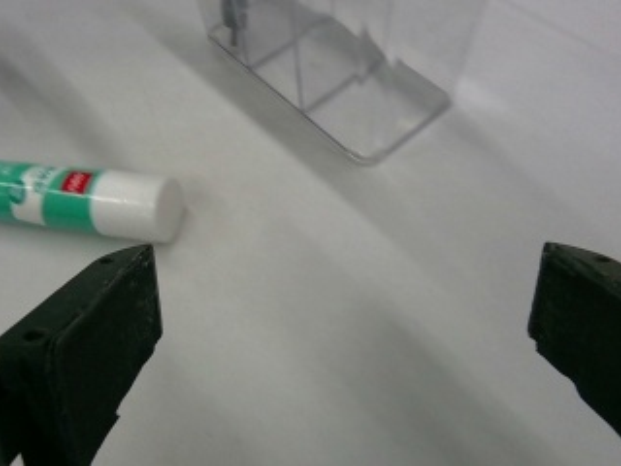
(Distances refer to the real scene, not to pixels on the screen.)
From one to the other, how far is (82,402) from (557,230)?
0.167 m

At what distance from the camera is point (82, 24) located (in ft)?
0.787

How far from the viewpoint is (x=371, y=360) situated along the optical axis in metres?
0.145

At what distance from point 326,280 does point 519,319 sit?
6.9cm

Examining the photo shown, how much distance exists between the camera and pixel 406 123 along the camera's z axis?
19.3 centimetres

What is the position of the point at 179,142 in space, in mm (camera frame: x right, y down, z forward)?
(-60, -42, 194)

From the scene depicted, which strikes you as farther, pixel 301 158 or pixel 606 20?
pixel 606 20

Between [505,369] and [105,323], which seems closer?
[105,323]

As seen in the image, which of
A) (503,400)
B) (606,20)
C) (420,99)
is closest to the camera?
(503,400)

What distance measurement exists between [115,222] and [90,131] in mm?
73

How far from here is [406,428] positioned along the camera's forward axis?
0.440ft

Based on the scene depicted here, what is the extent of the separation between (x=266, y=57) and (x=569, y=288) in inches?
6.11

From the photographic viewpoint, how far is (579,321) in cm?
8.1

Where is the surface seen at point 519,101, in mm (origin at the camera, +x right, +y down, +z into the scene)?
(97, -61, 195)

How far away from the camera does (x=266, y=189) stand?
0.180 m

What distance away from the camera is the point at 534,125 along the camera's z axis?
0.619ft

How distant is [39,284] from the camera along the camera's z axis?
16.4 centimetres
